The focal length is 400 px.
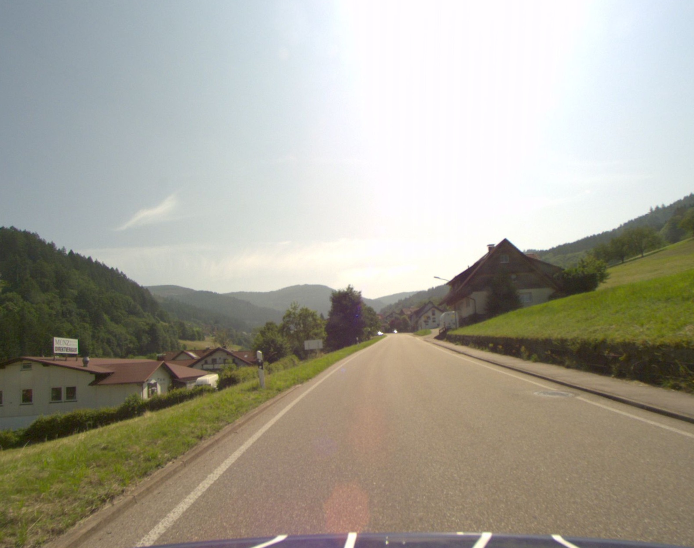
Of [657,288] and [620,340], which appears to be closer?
[620,340]

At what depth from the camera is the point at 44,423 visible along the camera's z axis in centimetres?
2931

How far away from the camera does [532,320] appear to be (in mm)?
19363

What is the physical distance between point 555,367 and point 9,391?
148 feet

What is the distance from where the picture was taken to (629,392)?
327 inches

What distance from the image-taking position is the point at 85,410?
30.2 metres

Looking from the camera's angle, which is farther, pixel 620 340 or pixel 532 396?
pixel 620 340

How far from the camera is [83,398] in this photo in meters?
36.4

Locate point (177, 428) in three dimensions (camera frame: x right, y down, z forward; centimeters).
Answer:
(-274, 251, 621)

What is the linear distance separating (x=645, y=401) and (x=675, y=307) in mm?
4293

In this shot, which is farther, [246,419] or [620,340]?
[620,340]

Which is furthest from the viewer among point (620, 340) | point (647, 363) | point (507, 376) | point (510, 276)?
point (510, 276)

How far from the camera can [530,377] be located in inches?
466

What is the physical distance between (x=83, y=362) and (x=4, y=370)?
246 inches

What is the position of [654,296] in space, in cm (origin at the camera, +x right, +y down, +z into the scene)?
(930, 69, 1184)

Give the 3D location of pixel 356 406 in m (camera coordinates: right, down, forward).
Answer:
(0.24, 2.95, 8.54)

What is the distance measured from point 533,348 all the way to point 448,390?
24.1 ft

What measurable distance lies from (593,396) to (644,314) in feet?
13.8

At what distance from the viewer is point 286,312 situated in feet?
168

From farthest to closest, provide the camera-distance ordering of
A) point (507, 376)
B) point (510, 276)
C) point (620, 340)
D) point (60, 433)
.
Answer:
point (510, 276), point (60, 433), point (507, 376), point (620, 340)

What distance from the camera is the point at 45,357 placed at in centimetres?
3938

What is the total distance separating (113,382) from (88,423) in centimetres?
762

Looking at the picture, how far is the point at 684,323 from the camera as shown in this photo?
8.86m
